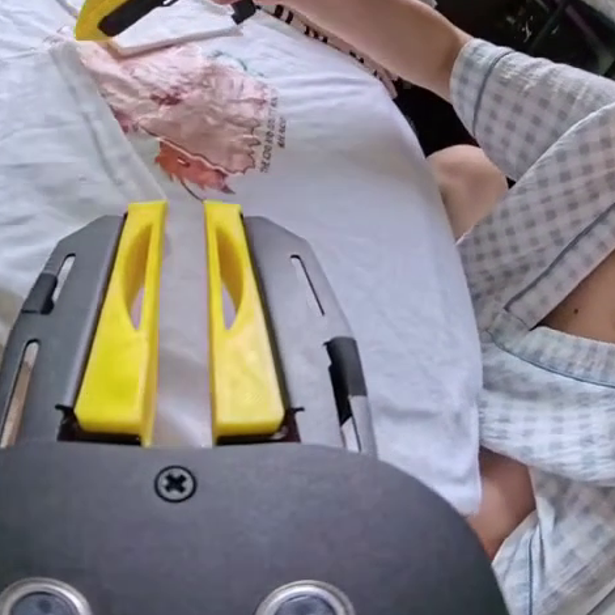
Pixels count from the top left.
From the lens, the point at (98,136) is about 22.8 cm away.
From where the picture was taken, the point at (369,236) is about 33.7 cm away.
The direct distance between the point at (92,56) and the point at (162,67) works out to 7.6 cm.
Between the point at (458,351) and the point at (305,355), the one that comes first in depth is the point at (305,355).
From the viewpoint of this photo, the point at (107,97) is 24.5 cm away.
